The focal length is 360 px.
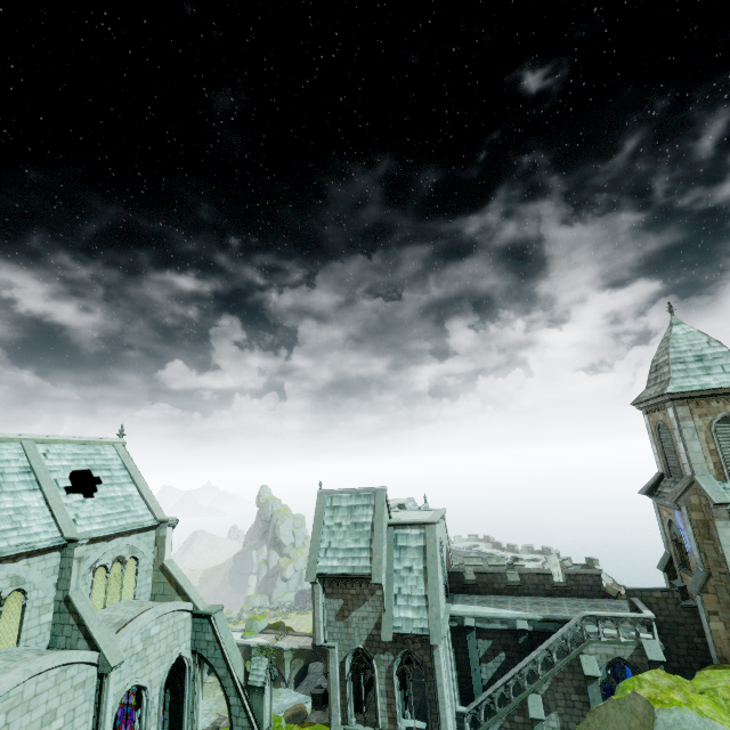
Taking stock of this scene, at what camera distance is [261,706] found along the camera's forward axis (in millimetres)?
19859

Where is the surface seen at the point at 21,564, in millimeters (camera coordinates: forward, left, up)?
(17391, 16385, -9483)

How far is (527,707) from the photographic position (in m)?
20.9

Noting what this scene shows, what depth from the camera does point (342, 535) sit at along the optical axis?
26.4 metres

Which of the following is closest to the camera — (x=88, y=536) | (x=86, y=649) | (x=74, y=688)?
(x=74, y=688)

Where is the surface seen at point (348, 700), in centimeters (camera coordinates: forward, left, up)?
(2323, 105, -2138)

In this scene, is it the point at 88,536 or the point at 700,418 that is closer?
the point at 88,536

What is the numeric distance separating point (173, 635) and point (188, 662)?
82.3 inches

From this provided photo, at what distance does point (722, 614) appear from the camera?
770 inches

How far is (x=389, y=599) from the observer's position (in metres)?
24.1

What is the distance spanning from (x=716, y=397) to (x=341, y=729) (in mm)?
30495

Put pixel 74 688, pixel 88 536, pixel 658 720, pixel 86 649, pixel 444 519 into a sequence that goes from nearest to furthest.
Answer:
pixel 658 720
pixel 74 688
pixel 86 649
pixel 88 536
pixel 444 519

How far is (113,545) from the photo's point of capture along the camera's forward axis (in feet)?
70.8

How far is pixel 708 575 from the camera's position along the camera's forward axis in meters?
20.1

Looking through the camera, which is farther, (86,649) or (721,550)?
(721,550)

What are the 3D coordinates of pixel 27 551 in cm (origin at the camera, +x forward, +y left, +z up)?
(1772, 1636, -905)

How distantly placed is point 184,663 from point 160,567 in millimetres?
5588

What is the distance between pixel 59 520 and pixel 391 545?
1990 cm

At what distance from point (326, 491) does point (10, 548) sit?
705 inches

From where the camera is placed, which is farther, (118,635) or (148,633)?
(148,633)

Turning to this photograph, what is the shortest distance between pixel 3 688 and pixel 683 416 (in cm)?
3488

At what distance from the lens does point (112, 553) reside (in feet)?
70.5

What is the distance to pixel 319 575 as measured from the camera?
25141mm
